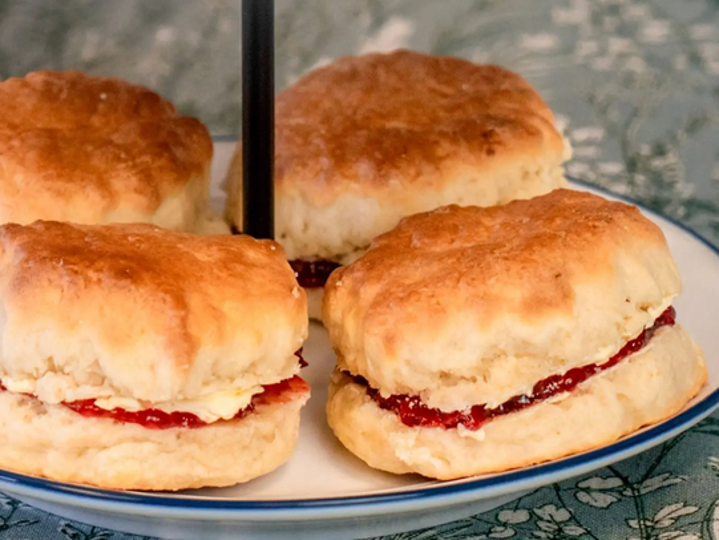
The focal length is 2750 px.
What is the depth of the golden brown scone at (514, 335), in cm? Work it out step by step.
Opposite edges: (331, 347), (700, 349)
True size ≈ 7.5 cm
Size in pixels = √((700 - 331)² + (349 - 347)²) = 369 px
Distance from the camera = focal length × true size / size in pixels = 2750 × 7.5 / 369 = 55.9 cm
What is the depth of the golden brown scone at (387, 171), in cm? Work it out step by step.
Opposite edges: (274, 238), (538, 93)
True size ≈ 7.0 cm
Size in pixels = √((538 - 274)² + (238 - 93)²) = 301 px
Distance from the camera = focal length × true size / size in pixels = 2750 × 7.0 / 301 = 64.0 cm
